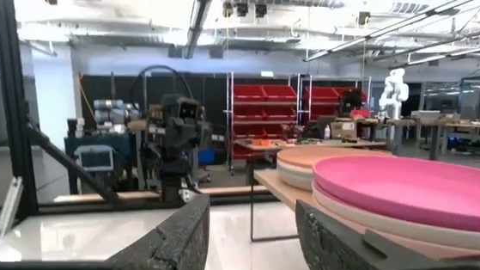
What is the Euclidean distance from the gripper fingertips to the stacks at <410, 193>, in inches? The gap is 11.3 inches.
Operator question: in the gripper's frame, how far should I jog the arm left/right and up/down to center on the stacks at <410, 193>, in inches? Go 8.0 inches right and 3.7 inches down.
